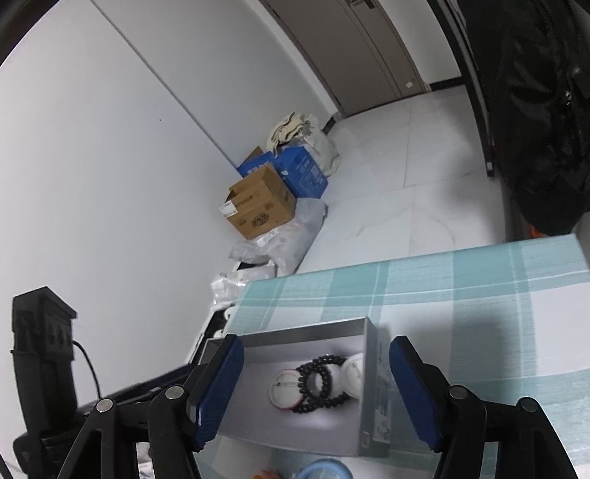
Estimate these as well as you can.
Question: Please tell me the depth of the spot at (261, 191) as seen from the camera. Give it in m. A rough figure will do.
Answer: roughly 1.05 m

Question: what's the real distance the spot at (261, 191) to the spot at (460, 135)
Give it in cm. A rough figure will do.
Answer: roughly 106 cm

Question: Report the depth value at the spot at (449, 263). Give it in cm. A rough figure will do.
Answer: roughly 22 cm

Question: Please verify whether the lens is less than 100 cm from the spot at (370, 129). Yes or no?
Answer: no

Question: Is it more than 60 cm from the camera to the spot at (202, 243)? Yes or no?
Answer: yes

